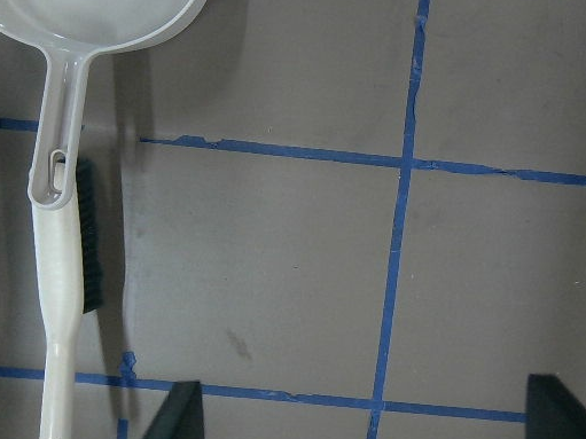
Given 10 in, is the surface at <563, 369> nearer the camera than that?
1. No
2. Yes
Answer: 1.
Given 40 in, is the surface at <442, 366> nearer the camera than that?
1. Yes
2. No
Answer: 1.
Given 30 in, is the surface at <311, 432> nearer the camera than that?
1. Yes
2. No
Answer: 1.
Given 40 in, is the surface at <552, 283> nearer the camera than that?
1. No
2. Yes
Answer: 2.
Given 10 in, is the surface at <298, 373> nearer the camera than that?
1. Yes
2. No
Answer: 2.
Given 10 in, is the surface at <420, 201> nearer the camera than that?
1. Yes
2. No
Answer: 2.
